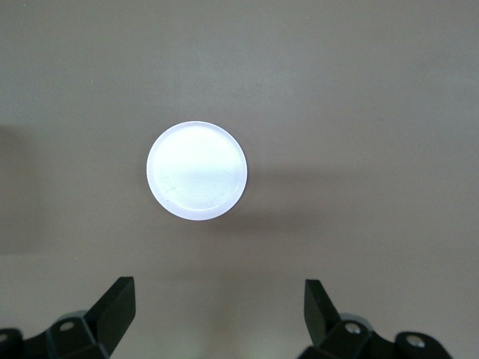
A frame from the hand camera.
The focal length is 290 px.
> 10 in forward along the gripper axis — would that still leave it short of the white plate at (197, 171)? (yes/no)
Yes.
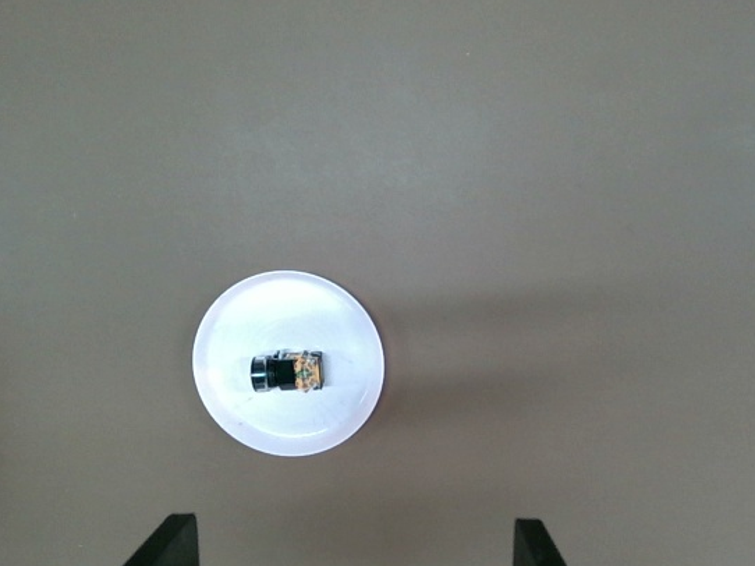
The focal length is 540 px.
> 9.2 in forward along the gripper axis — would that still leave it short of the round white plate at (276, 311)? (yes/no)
Yes.
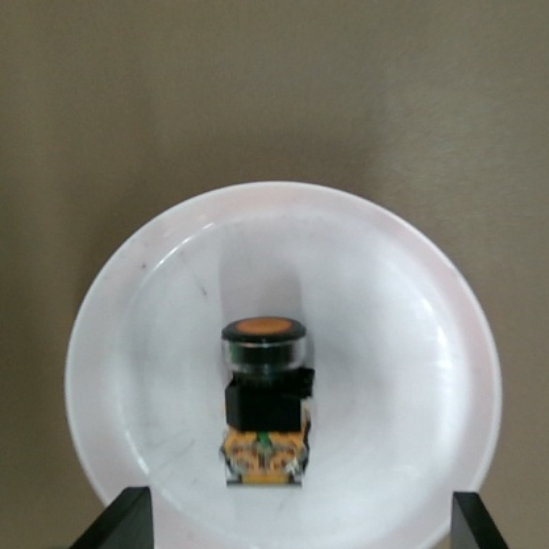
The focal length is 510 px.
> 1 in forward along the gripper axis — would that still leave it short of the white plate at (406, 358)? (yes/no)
Yes.
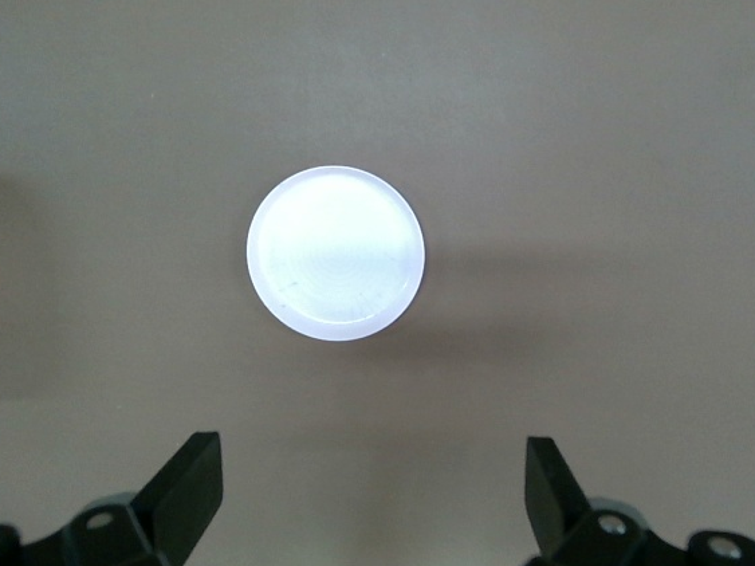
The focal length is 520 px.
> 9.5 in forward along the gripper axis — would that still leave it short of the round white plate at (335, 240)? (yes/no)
Yes.
